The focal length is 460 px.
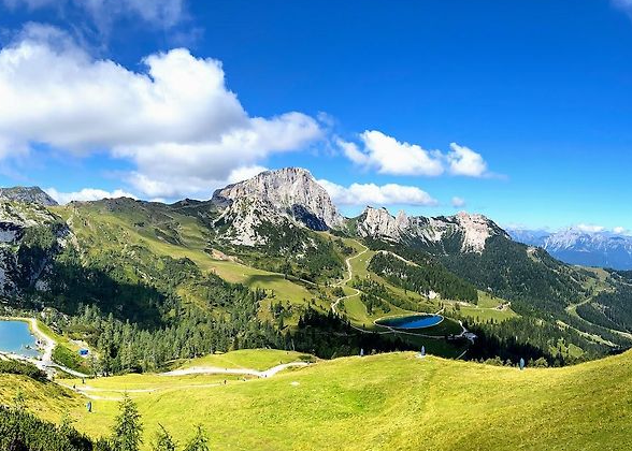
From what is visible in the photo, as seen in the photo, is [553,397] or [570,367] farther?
[570,367]

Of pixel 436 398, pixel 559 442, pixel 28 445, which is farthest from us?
pixel 436 398

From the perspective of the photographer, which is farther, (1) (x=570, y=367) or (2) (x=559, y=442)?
(1) (x=570, y=367)

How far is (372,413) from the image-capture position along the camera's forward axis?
73984 mm

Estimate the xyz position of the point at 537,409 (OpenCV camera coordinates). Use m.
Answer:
(27.12, 22.64, 55.67)

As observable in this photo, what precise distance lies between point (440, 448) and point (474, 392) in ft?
55.7

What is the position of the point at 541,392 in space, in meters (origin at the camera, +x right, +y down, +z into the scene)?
(30.20, 22.54, 61.18)

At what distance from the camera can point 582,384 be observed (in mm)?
58680

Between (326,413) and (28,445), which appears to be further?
(326,413)

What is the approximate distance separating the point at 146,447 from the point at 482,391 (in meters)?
56.0

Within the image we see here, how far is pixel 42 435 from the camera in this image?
5824 cm

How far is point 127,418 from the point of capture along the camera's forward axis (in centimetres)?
6811

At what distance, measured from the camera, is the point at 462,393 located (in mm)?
68880

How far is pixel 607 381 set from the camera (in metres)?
56.2

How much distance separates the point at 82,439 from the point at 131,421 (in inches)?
287

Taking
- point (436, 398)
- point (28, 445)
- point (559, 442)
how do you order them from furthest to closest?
1. point (436, 398)
2. point (28, 445)
3. point (559, 442)

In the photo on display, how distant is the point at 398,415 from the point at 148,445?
4331 centimetres

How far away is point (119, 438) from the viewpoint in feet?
215

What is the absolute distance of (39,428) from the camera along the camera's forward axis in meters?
61.9

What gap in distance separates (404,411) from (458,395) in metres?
8.50

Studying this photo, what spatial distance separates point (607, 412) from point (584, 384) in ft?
36.5

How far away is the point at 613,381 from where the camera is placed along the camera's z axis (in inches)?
2185

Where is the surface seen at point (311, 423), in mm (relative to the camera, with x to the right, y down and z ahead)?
(-823, 33158, 75044)
